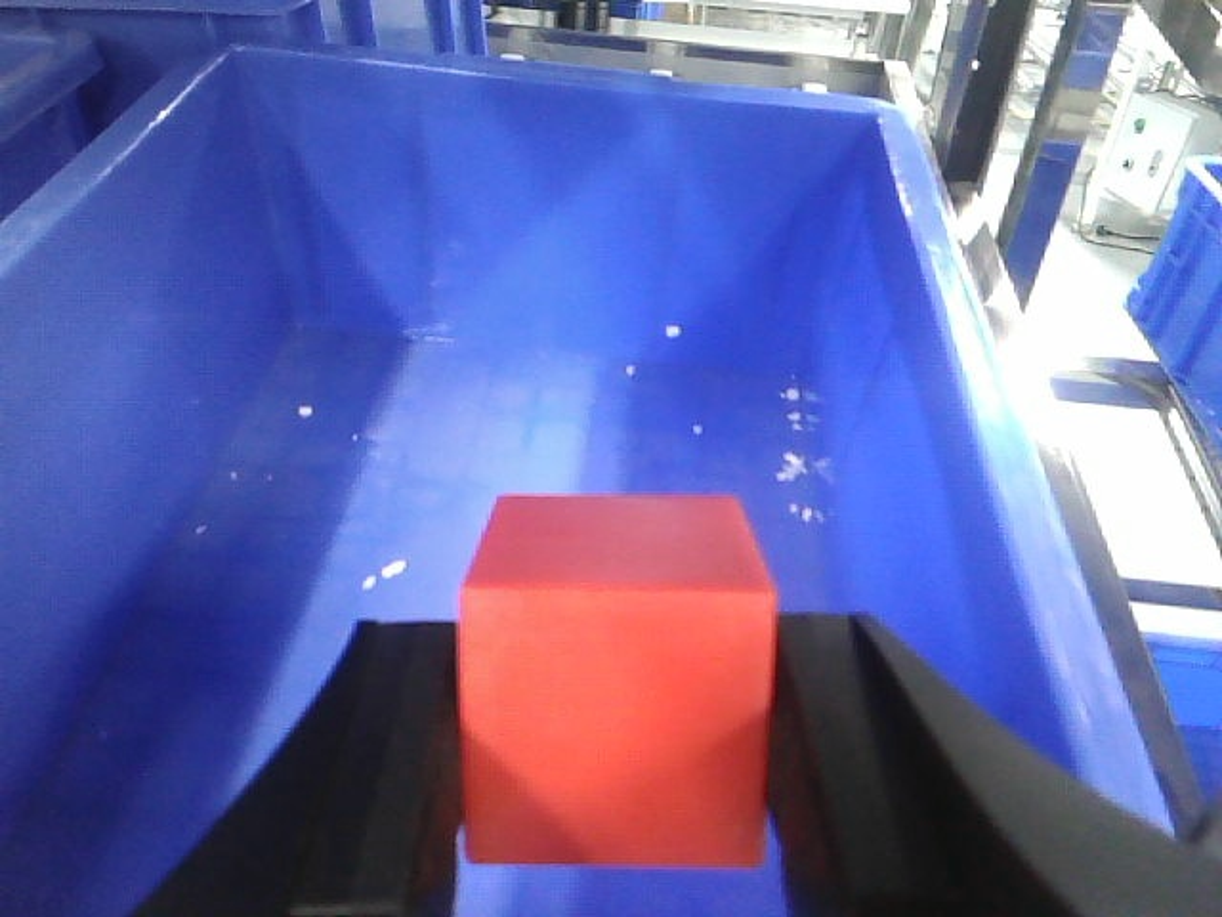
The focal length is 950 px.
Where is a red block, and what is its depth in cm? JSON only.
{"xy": [617, 621], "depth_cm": 10.1}
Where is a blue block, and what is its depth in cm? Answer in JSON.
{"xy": [312, 316], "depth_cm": 56.8}
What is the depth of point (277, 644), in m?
0.410
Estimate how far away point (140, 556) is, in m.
0.417
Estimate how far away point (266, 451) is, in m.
0.495
